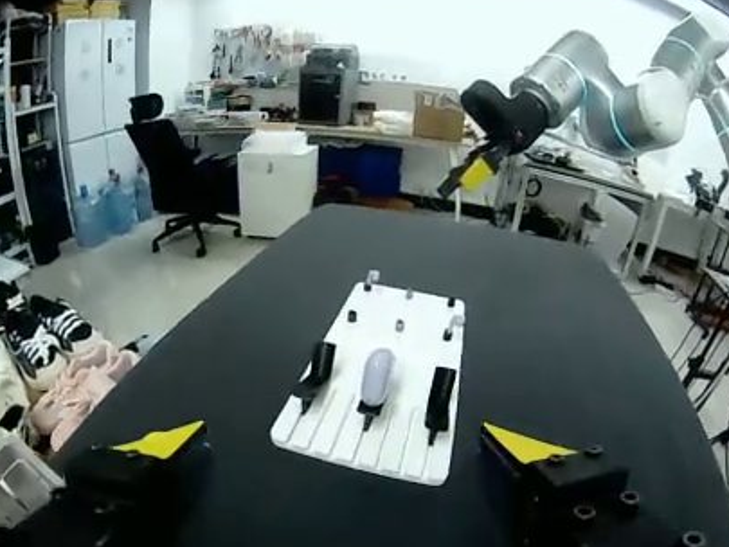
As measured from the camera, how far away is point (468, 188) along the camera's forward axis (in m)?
0.43

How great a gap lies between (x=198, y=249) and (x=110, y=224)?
985 millimetres

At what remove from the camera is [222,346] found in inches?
16.63

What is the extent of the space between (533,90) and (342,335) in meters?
0.42

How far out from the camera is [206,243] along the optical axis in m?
2.49

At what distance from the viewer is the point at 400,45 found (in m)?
2.77

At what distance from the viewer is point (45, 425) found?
456mm

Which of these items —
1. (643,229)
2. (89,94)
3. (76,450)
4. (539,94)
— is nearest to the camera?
(76,450)

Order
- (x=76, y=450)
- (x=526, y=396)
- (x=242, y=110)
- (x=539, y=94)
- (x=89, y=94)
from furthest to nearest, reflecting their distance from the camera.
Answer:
(x=242, y=110), (x=89, y=94), (x=539, y=94), (x=526, y=396), (x=76, y=450)

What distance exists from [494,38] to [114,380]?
3.28 meters

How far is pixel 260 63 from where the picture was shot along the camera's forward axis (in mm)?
3106

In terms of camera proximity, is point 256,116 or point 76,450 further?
point 256,116

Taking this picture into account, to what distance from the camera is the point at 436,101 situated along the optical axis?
7.678ft

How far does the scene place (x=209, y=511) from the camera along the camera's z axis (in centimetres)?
23.6

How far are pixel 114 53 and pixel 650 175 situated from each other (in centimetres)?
443.6

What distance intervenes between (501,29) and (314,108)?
169.3 cm

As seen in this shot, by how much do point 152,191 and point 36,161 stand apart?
1191 millimetres

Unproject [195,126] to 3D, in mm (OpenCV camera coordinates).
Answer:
(-1424, -1268, 2842)

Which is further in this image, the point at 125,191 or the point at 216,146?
the point at 216,146

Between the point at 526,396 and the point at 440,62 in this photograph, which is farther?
the point at 440,62

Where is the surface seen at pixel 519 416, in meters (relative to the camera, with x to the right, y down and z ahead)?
(0.162, 0.146, 0.351)

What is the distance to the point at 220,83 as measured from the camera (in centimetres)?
323.8

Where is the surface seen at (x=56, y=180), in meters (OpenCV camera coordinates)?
(-2.455, -0.784, 2.247)
